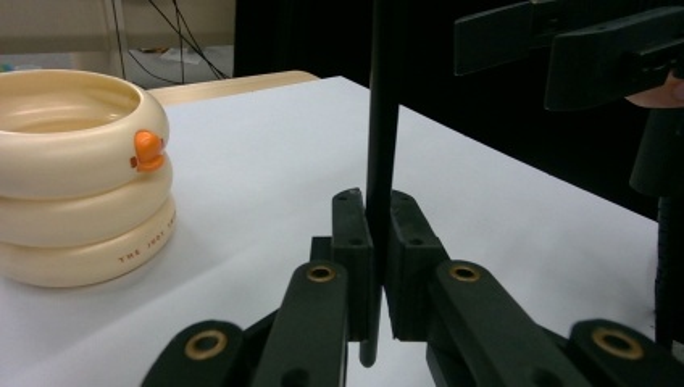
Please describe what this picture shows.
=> A black robotic gripper holds a slender dark rod above a white surface, with a cream-coloured ringed container bearing an orange detail on the left and another dark mechanical device on the right.
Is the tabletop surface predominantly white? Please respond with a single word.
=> Yes
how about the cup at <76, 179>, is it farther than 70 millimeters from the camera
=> Yes
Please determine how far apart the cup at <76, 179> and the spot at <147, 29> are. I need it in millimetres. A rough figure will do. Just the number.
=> 1584
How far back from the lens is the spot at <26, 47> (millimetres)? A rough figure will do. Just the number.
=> 1205
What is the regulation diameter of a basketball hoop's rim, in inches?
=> 18 inches
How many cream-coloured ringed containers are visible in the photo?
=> Only one
